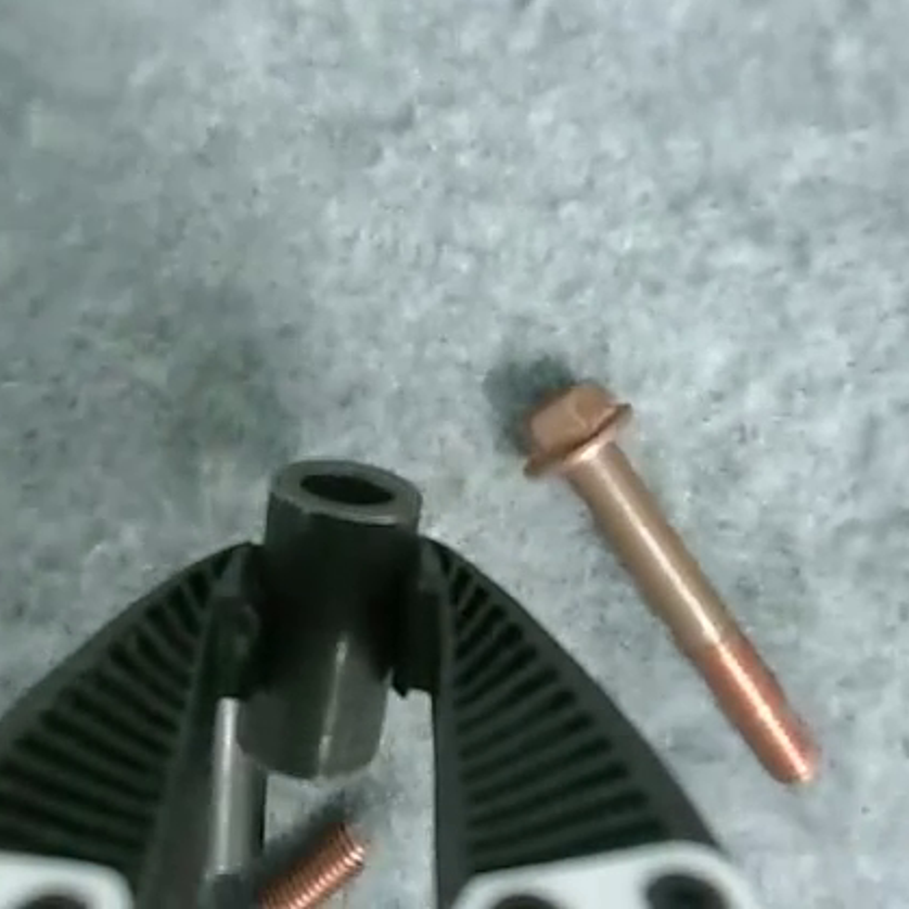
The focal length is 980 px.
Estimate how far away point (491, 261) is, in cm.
16.9
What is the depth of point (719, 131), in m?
0.16
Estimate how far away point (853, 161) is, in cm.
15.6
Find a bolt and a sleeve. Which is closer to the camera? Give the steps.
Bolt: pixel (680, 591), depth ≈ 15.8 cm
Sleeve: pixel (337, 636), depth ≈ 11.2 cm
Compare the depths: 11.2 < 15.8
Closer: sleeve
